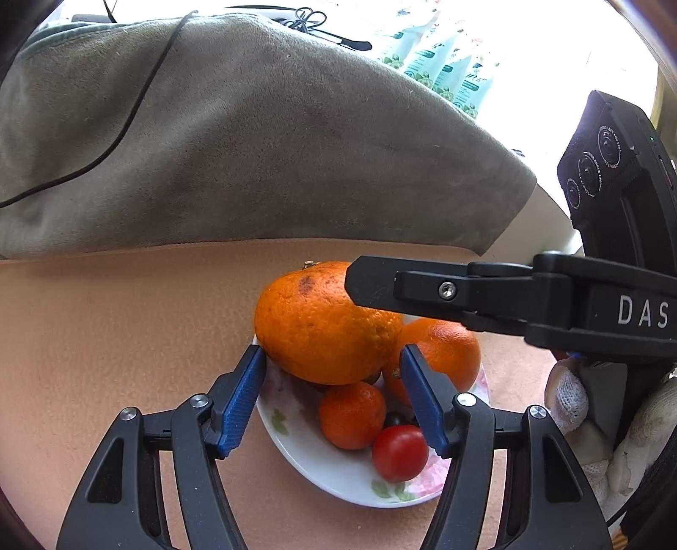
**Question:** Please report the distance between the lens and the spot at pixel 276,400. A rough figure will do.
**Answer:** 5 inches

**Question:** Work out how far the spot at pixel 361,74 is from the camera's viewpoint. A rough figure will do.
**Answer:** 6 inches

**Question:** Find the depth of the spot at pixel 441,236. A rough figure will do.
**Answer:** 13 inches

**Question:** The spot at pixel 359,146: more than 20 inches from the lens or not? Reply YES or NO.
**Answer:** NO

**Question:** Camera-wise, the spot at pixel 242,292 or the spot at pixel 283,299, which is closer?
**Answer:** The spot at pixel 283,299

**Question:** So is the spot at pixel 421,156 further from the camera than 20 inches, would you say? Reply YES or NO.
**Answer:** NO

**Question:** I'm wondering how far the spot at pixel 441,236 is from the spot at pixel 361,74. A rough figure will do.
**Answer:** 10 inches

